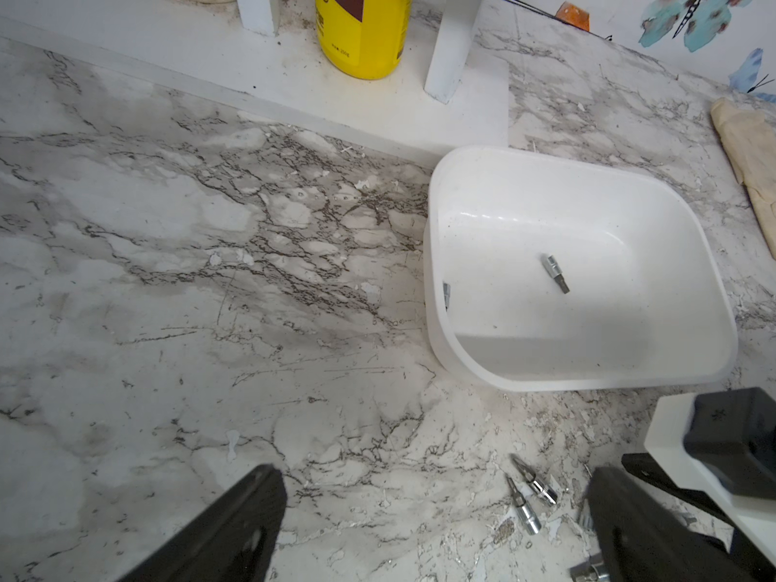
how much left or right till im lined up with the yellow bottle
(Unit: centimeters) Number only. Count right as positive. -5.5
Lateral shift needed to align the end effector with the glossy white storage box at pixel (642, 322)? (Unit: centimeters) Number only. Use signs: + is right. 19.7
Camera-to-glossy white storage box range? (Unit: centimeters) Number only. 30.9
How far in front of the tool tip does the yellow bottle sit along the approach axis, ignoring sideways offset? (Unit: centimeters) Number only. 23.9
Find the gripper-frame vertical offset from the pointing axis to the yellow bottle. (Unit: centimeters) Number only. Count down as positive. -14.6
